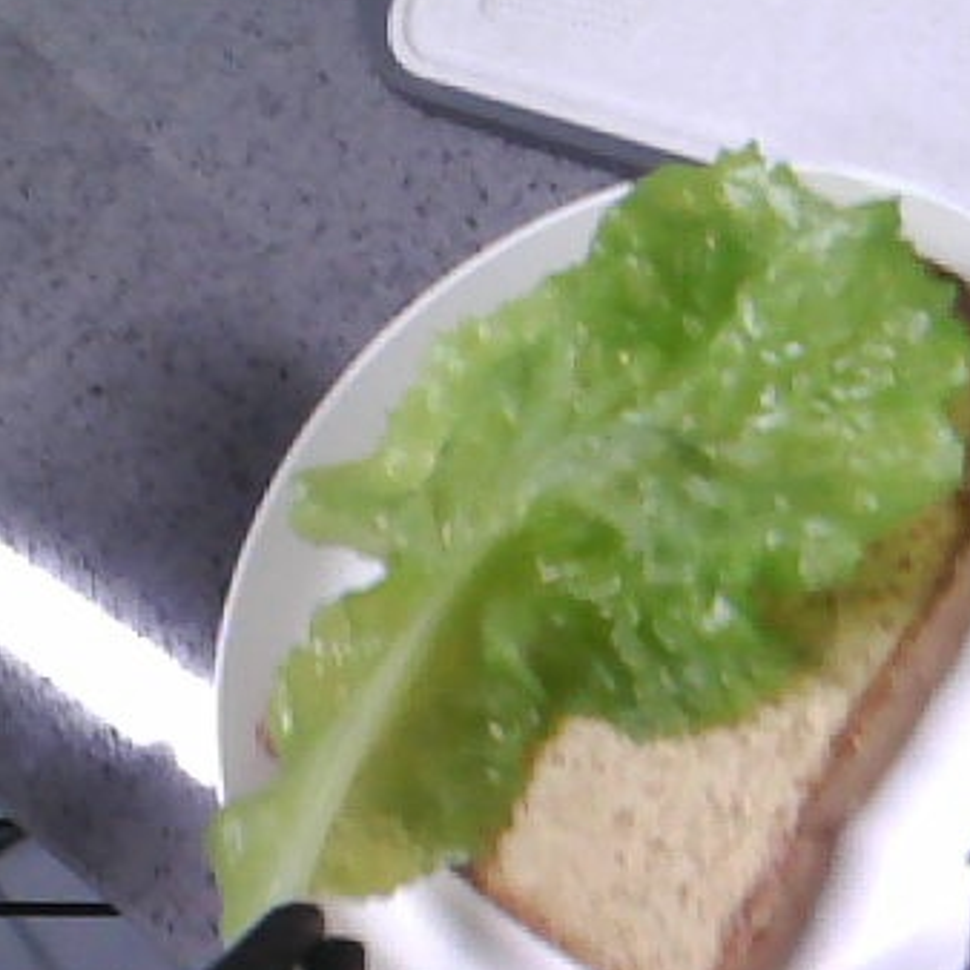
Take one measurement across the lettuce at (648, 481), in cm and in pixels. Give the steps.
Actual span: about 14.8 cm
Edges: (212, 825), (925, 265)
Apparent span = sqrt((925 - 212)^2 + (825 - 265)^2) = 907 px
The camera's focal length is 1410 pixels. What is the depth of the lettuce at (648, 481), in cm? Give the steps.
Distance = focal length * actual span / apparent span = 1410 * 14.8 / 907 = 23.0 cm
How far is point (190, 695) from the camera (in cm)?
31.9
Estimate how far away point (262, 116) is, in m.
0.38
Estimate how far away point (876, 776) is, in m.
0.23
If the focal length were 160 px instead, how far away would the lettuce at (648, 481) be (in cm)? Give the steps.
Distance = focal length * actual span / apparent span = 160 * 14.8 / 907 = 2.6 cm
